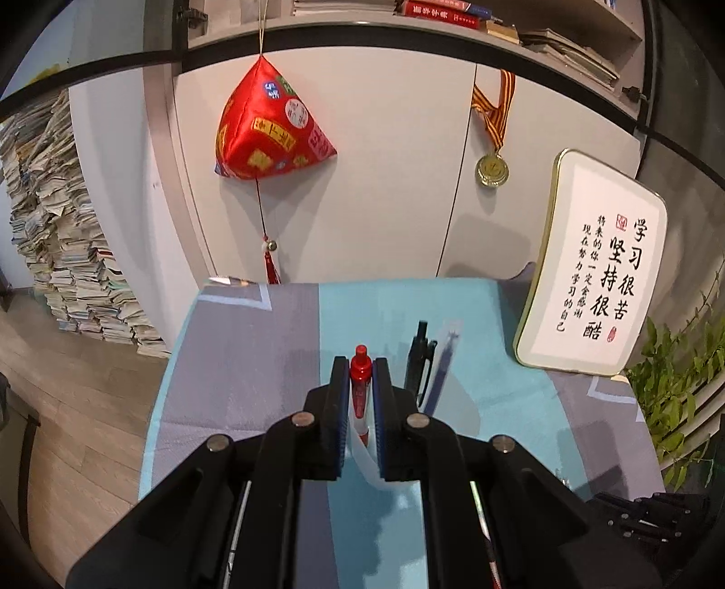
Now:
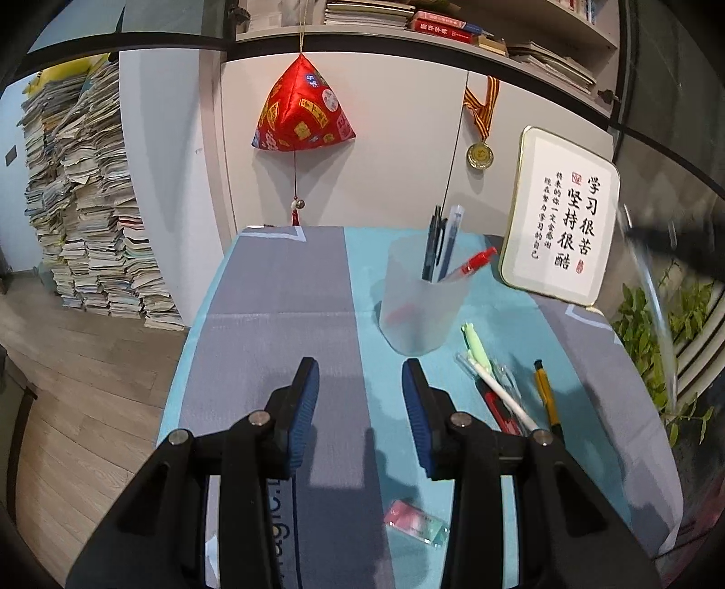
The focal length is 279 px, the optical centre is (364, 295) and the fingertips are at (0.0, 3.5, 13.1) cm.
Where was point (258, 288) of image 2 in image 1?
[218, 372]
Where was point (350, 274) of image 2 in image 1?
[320, 353]
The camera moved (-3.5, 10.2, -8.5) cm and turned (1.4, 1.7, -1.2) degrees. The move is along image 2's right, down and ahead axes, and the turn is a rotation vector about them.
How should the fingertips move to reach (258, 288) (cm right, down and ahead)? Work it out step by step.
In image 1: (218, 372)
Lens distortion: too large to triangulate
Depth by eye ≈ 31.4 cm
Right of the camera ≈ -12.6 cm
Down from the camera ≈ -0.9 cm
From the fingertips = (right, down, depth) - fingertips = (-12.6, -0.9, 31.4) - (0.0, 3.5, 13.1) = (-12.6, -4.4, 18.3) cm
Would closing now pinch that exact spot? no
